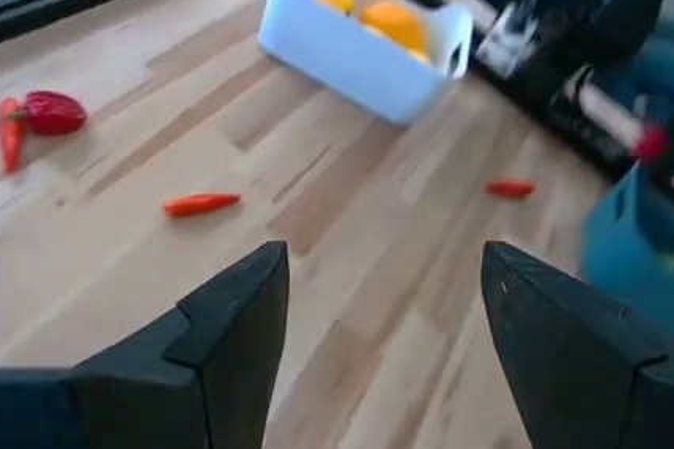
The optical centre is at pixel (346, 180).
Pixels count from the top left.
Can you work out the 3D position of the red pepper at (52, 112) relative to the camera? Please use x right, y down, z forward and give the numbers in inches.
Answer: -7.7, -1.7, 13.3
